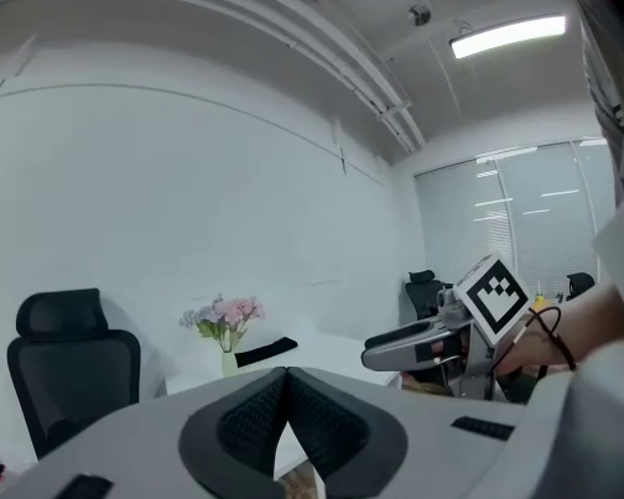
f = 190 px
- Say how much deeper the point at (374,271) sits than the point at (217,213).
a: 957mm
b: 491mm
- a
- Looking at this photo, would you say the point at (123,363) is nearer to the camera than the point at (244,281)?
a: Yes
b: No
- a
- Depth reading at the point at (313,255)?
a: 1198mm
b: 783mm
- a
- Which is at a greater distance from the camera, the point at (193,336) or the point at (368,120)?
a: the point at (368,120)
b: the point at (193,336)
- a
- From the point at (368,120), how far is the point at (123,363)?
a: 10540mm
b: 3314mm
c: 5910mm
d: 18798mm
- b
